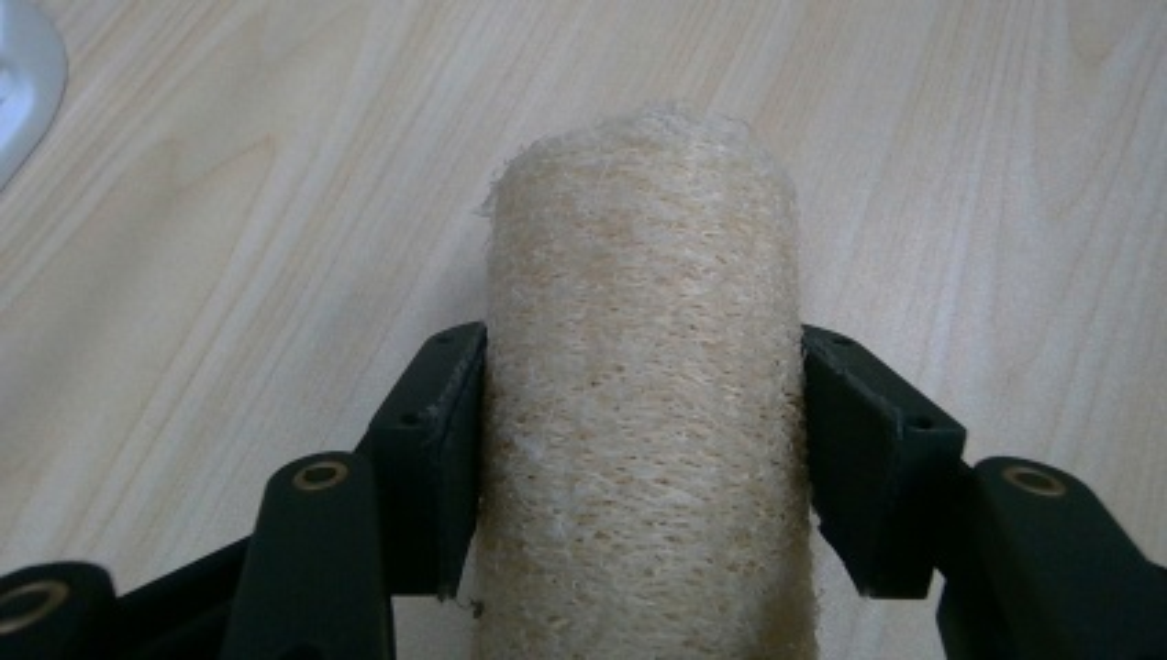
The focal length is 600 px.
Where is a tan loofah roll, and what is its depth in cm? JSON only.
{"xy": [645, 556], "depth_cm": 6.4}
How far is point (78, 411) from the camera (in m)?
0.120
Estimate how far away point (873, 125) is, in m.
0.137
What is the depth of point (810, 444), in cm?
8.2
